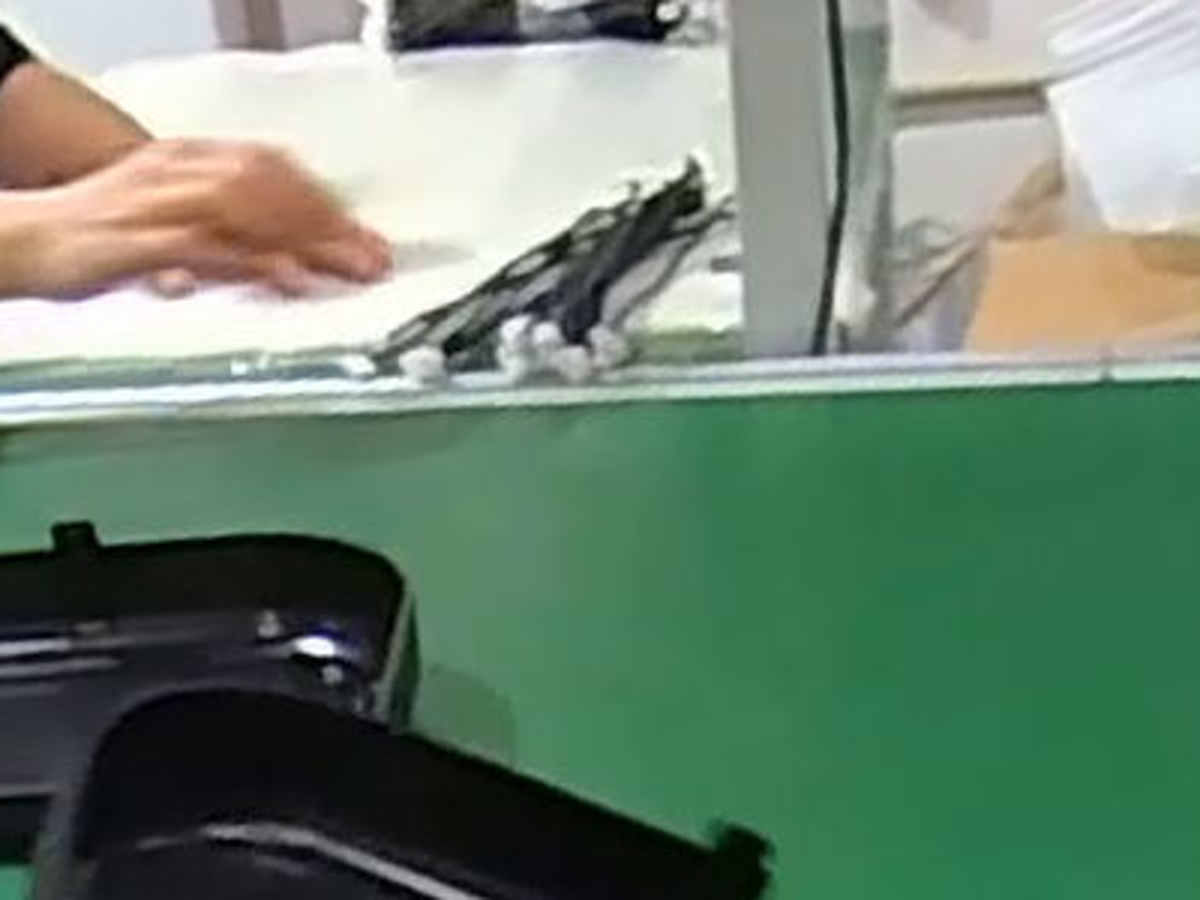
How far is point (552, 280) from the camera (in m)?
1.144
